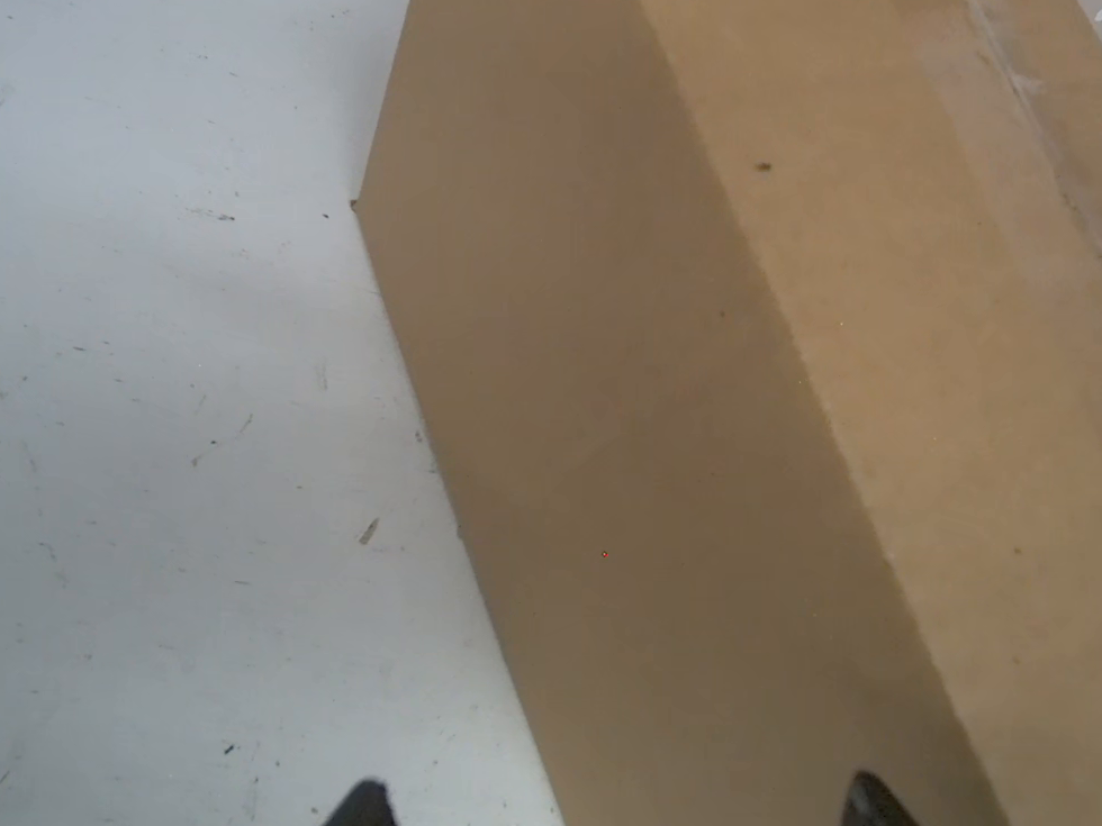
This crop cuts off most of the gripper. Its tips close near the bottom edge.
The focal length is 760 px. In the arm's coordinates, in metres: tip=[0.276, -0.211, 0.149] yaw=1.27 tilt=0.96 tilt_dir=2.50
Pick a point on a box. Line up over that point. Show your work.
Box: pixel (899, 479)
Where the gripper would land: (387, 770)
Gap right in the picture ~ 0.032 m
Gap up in the picture ~ 0.038 m
Picture right, in the arm's axes = (cos(yaw), sin(yaw)) = (cos(1.27), sin(1.27)) = (0.296, 0.955)
Picture up, in the arm's axes = (-sin(yaw), cos(yaw)) = (-0.955, 0.296)
Move = gap right * picture right + gap up * picture up = 0.032 * (0.296, 0.955) + 0.038 * (-0.955, 0.296) = (-0.027, 0.042) m
Target = tip + move = (0.276, -0.211) + (-0.027, 0.042) = (0.249, -0.169) m
Length of the move = sqrt((-0.027)**2 + 0.042**2) = 0.050 m
Lined up already (within 0.02 m)? 0.050 >= 0.02, so no
